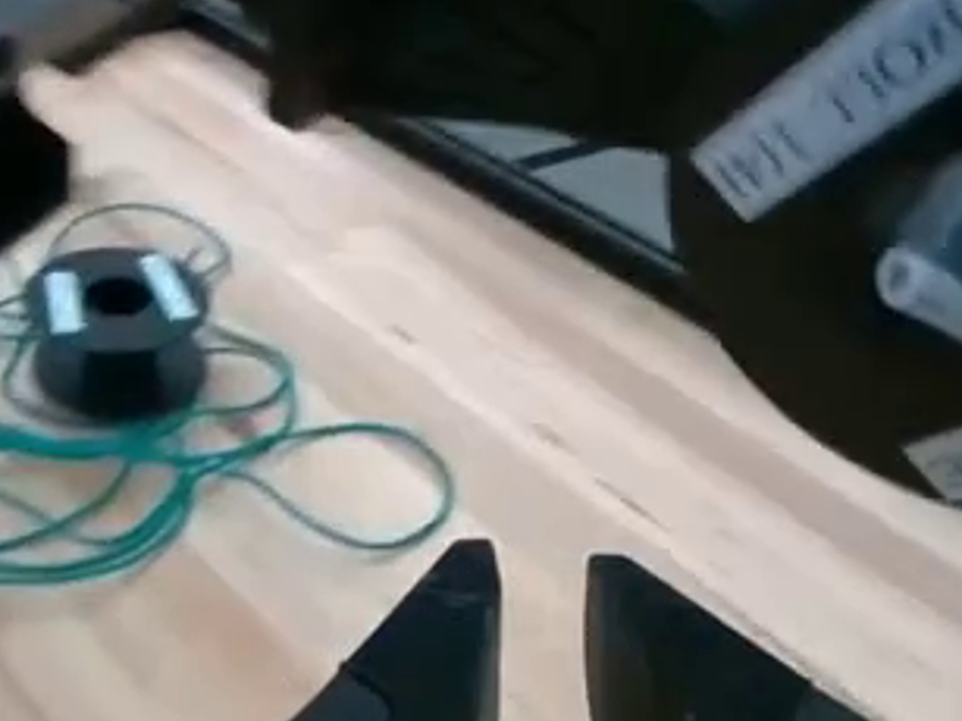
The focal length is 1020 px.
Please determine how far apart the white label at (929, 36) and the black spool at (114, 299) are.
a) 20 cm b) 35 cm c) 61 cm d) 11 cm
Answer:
b) 35 cm
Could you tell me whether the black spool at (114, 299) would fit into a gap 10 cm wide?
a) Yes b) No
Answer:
a) Yes
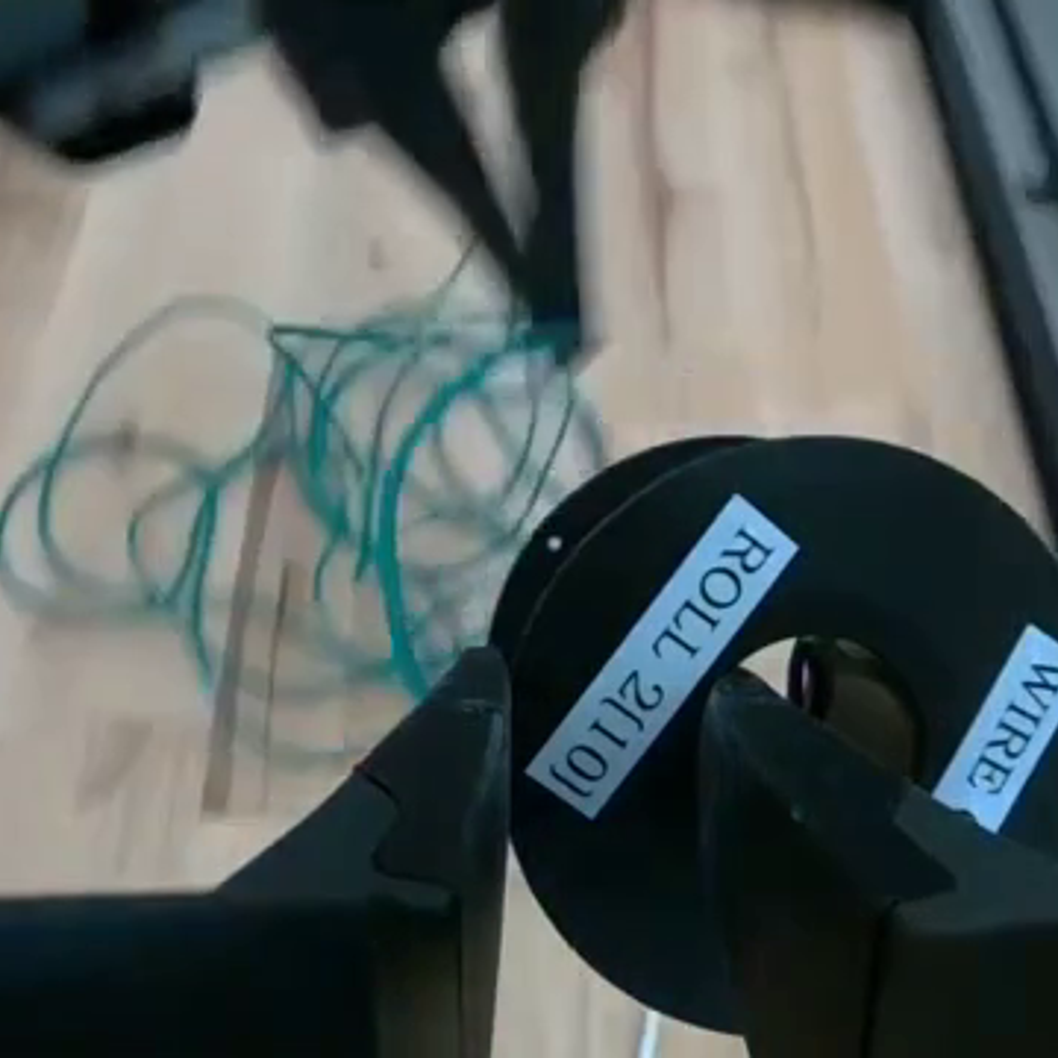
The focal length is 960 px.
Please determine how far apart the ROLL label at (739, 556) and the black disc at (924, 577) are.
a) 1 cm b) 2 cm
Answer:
b) 2 cm
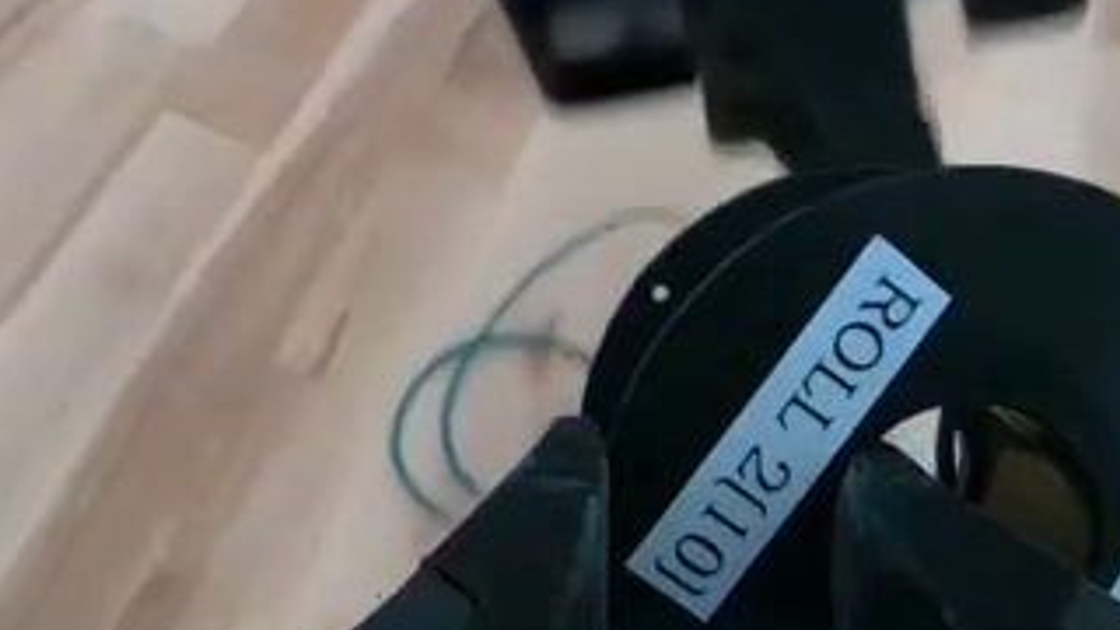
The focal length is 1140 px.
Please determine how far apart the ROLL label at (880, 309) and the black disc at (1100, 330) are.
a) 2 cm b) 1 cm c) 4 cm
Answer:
a) 2 cm
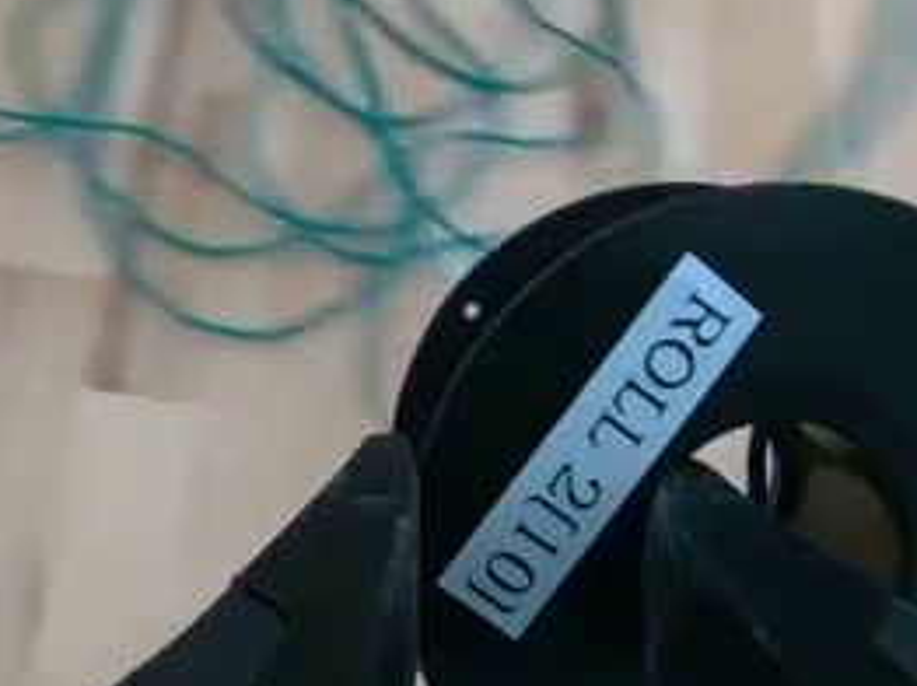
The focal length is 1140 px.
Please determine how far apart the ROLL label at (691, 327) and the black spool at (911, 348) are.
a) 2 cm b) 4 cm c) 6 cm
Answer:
a) 2 cm
